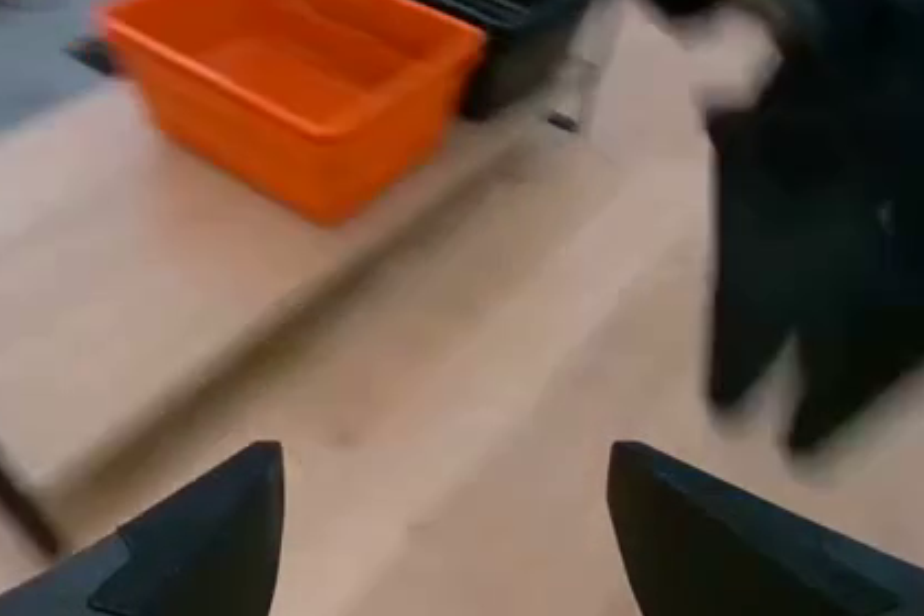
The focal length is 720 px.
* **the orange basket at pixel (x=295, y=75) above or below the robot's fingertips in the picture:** above
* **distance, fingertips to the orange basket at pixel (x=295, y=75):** 353 mm
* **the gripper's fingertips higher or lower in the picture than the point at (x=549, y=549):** higher
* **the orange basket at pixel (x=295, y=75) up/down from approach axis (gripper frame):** up by 68 mm
